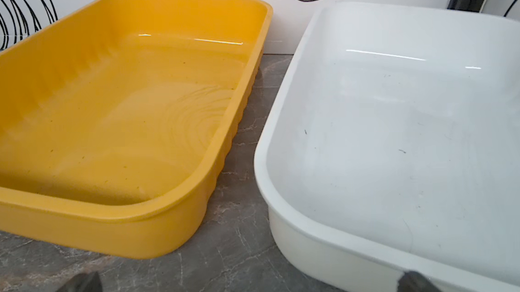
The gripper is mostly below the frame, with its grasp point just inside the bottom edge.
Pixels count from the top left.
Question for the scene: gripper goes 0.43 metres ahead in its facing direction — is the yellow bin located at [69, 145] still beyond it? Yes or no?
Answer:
No
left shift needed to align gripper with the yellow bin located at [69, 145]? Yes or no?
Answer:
Yes
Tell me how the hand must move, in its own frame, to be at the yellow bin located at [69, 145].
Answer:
0.179 metres left, 0.075 metres down, 0.195 metres forward
